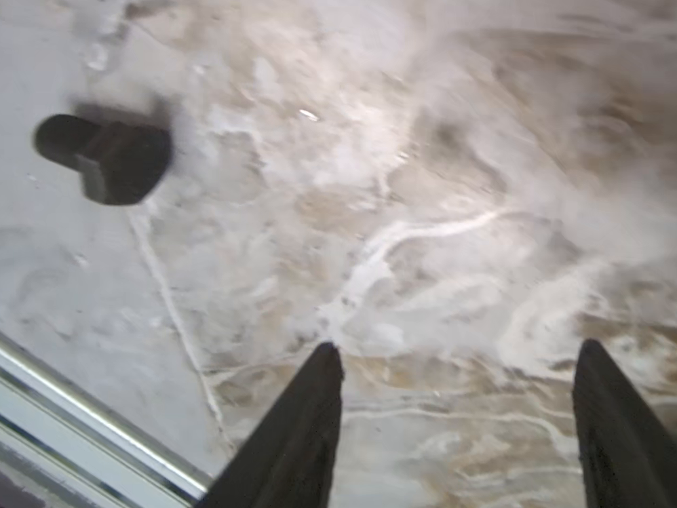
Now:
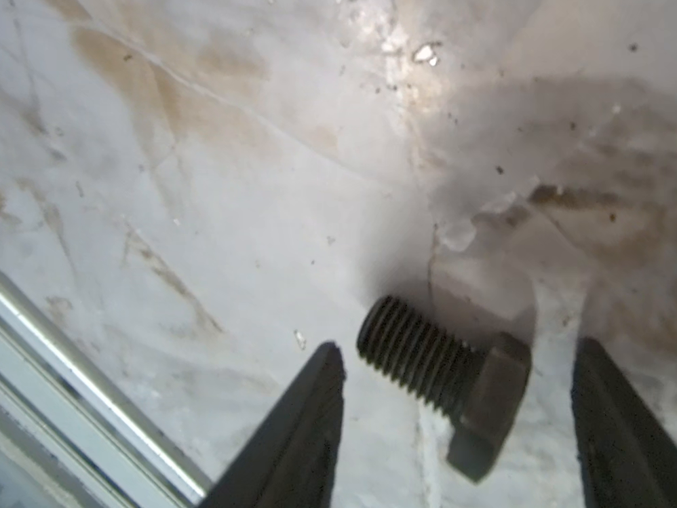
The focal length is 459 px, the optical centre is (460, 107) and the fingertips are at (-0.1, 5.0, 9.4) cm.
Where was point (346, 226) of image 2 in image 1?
[29, 72]
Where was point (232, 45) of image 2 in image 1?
out of view
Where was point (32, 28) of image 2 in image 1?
out of view
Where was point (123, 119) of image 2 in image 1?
out of view
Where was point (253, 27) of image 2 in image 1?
out of view
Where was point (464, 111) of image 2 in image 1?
out of view
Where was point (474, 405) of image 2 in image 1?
[94, 151]
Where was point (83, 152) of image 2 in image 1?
out of view
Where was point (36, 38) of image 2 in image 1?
out of view
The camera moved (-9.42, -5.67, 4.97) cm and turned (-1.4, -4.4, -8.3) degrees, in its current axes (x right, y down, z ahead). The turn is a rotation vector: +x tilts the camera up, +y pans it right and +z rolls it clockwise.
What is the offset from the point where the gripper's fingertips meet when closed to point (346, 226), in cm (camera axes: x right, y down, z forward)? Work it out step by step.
Same point in image 1: (29, 72)
Lens distortion: small
Without the rotation = (29, 72) rotated by (1.4, 4.4, 8.3) degrees = (99, 8)
Shift in x = 99 − 346 = -247 px
Pixels from centre = 99 − 460 = -361 px
Depth = (focal length × move right − pixels from centre × move ahead) / shift = (459 × (-9.42) − (-361) × 4.97) / (-247) = (-4323.78 − (-1794.17)) / (-247) = -2529.61 / (-247) = 10.2 cm
Right of the camera = (x − centre x) × depth / focal length = (346 − 460) × 10.2 / 459 = -2.5 cm
Down from the camera = (y − centre y) × depth / focal length = (226 − 107) × 10.2 / 459 = 2.6 cm
From the fingertips = (right, down, depth) − fingertips = (-2.5, 2.6, 10.2) − (-0.1, 5.0, 9.4) = (-2.4, -2.4, 0.8) cm
If I closed now, would that point be between the fingertips? no
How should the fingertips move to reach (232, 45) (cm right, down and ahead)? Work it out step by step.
Same point in image 1: out of view, so can't triangulate
Estimated depth ≈ 9.3 cm
Right of the camera = (x − centre x) × depth / focal length = (232 − 460) × 9.3 / 459 = -4.6 cm
Down from the camera = (y − centre y) × depth / focal length = (45 − 107) × 9.3 / 459 = -1.3 cm
From the fingertips = (right, down, depth) − fingertips = (-4.6, -1.3, 9.3) − (-0.1, 5.0, 9.4) = (-4.5, -6.3, -0.1) cm
If I closed now, would that point be between the fingertips? no
